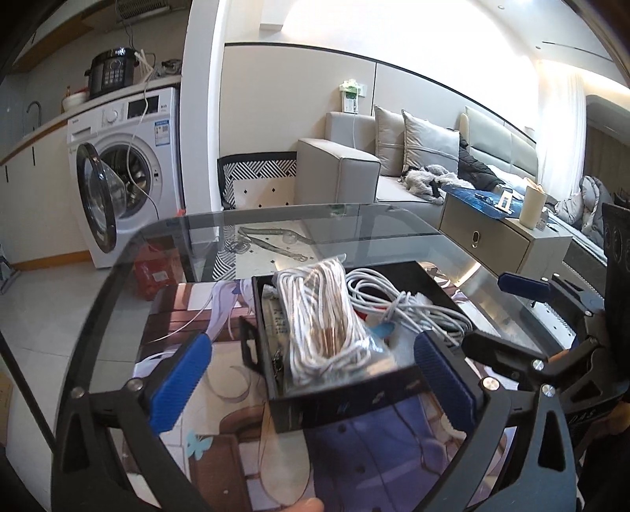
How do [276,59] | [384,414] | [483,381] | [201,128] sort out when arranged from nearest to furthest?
[483,381], [384,414], [201,128], [276,59]

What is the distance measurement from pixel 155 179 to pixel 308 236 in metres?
0.822

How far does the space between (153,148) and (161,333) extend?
3.030 ft

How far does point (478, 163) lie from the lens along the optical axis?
1315mm

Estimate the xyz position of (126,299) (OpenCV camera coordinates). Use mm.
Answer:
(-262, 53, 263)

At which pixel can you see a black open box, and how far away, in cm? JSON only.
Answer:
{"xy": [355, 401], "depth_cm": 14.7}

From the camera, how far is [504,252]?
1.986ft

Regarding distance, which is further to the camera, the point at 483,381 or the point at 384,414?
the point at 384,414

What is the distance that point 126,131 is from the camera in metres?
0.670

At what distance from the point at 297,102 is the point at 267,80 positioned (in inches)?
9.90

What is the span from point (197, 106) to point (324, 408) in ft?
3.571

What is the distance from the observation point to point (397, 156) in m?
1.334

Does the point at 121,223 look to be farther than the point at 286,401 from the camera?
Yes

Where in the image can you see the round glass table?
(276, 224)

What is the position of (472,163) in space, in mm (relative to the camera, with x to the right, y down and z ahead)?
(1125, -693, 1336)

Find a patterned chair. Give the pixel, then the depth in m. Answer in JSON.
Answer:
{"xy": [256, 172], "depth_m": 1.485}

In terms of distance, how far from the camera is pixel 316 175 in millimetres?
1137

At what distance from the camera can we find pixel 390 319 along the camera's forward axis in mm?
192

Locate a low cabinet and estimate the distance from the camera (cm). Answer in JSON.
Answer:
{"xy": [493, 237], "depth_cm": 64.0}

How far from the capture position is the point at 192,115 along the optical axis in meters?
0.784

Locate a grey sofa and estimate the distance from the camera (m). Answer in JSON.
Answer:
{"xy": [339, 165], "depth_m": 0.873}

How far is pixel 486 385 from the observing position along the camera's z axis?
0.204 ft
